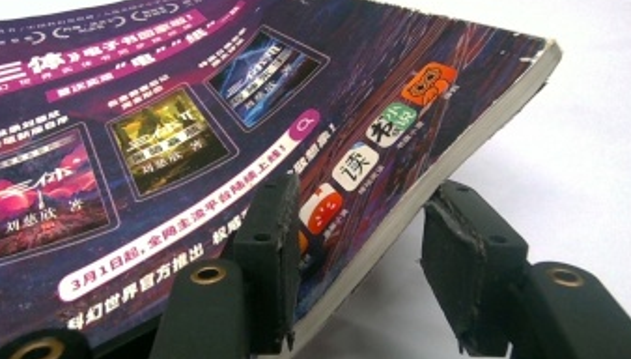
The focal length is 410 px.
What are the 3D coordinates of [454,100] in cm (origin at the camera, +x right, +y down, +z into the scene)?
(3.5, -2.0, 10.0)

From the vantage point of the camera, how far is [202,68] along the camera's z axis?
0.22 meters

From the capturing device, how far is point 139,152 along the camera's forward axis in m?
0.18

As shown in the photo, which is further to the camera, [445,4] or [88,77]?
[445,4]

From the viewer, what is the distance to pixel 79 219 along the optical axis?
0.15m

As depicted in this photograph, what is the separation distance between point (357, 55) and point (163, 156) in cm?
9.2

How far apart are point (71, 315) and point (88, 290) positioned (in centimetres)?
1.0

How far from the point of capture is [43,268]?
139 millimetres

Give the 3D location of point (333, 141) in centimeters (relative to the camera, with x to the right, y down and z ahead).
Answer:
(0.6, -1.3, 14.3)

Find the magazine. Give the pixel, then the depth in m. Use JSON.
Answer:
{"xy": [215, 150], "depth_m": 0.178}

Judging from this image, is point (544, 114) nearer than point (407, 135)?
No

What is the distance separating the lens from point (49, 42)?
234 mm

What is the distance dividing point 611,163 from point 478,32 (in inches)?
3.98

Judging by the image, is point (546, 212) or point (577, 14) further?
point (577, 14)

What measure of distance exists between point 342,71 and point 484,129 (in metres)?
0.09

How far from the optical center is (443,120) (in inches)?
3.85

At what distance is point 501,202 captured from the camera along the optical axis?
155 millimetres

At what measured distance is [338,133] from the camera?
0.14 meters
